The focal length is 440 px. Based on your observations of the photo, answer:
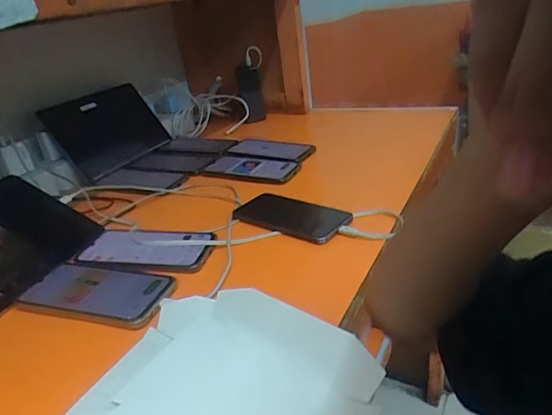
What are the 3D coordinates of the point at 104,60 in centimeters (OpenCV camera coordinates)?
(-39.4, -33.6, 101.1)

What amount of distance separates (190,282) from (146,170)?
1.190 feet

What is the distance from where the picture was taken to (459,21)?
114.0 centimetres

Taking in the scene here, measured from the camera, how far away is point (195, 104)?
3.431 feet

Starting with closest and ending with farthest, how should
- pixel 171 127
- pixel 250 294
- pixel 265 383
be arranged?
pixel 265 383
pixel 250 294
pixel 171 127

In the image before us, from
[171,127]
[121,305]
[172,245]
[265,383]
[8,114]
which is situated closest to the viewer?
[265,383]

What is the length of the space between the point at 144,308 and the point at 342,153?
2.168ft

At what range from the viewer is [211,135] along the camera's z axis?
1.004 meters

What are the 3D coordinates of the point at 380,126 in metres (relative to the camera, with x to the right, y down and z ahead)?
(0.238, -0.185, 1.009)

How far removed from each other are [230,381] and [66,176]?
57.4 cm

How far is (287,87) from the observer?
1083 mm

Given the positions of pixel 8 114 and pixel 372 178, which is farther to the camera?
pixel 372 178

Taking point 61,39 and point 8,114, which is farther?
point 61,39

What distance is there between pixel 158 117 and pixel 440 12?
2.382ft

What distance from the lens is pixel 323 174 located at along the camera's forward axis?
100.3 centimetres

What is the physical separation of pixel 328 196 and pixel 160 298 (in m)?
0.654

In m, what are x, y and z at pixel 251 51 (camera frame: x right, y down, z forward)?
(-0.053, -0.345, 0.976)

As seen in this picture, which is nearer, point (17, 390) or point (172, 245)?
point (17, 390)

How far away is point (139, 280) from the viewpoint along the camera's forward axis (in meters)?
0.497

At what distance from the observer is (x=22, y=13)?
0.457m

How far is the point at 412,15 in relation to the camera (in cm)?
102.1

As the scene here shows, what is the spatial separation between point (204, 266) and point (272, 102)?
2.229 ft

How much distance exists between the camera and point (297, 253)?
1.790ft
